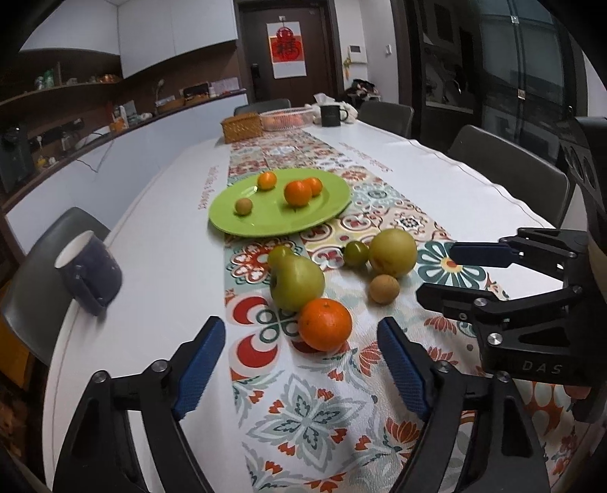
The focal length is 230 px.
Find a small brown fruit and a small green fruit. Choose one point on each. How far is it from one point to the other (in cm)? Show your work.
Small brown fruit: at (384, 288), depth ~ 18.8 cm
Small green fruit: at (356, 254), depth ~ 22.6 cm
Gap across the image ~ 3.4 cm
Depth gap = 22.6 - 18.8 = 3.8 cm
Total distance = sqrt(gap across the image**2 + depth gap**2) = sqrt(3.4**2 + 3.8**2) = 5.1 cm
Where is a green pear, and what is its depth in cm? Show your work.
Position in the image: (296, 281)
Edge pixels: (272, 298), (318, 266)
Apparent size = sqrt((318 - 272)**2 + (298 - 266)**2) = 56 px
Actual size ~ 4.6 cm
Distance = focal length * actual size / apparent size = 230 * 4.6 / 56 = 18.9 cm
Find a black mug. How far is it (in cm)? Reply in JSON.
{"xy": [331, 116], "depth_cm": 82.0}
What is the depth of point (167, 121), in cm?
144.7
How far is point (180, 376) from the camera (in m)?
0.066
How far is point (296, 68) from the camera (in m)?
1.781
